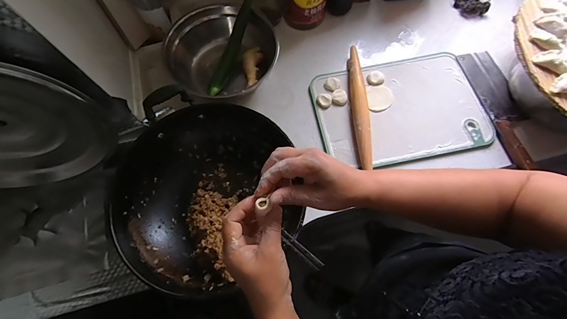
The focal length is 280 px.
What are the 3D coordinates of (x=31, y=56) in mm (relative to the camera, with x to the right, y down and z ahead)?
(-372, -152, 417)

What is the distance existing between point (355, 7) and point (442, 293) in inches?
30.27

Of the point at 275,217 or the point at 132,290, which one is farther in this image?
the point at 132,290

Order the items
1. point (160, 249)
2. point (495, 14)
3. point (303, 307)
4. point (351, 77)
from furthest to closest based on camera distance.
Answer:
point (303, 307)
point (495, 14)
point (351, 77)
point (160, 249)

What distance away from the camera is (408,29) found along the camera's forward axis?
0.754 meters

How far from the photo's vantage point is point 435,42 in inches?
28.90

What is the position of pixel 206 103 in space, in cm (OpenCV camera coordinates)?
(-15.8, -11.4, 58.0)

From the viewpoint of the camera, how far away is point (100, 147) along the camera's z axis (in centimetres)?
58.9

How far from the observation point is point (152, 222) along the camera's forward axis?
22.24 inches

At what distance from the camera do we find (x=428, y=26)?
0.758 meters

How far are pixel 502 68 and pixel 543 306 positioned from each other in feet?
2.307

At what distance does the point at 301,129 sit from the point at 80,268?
0.545 meters

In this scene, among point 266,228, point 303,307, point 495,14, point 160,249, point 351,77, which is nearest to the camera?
point 266,228

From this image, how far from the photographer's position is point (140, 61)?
0.691 m

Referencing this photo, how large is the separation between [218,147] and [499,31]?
789 millimetres

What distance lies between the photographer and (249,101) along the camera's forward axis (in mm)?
688

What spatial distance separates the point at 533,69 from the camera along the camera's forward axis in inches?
21.71

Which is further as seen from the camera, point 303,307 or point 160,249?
point 303,307

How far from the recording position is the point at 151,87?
713mm

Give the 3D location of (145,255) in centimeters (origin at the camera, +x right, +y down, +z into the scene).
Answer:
(-25.1, 17.4, 51.3)

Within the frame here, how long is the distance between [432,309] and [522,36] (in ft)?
2.023

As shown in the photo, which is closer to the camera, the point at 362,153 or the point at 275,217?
the point at 275,217

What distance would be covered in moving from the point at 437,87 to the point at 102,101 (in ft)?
2.409
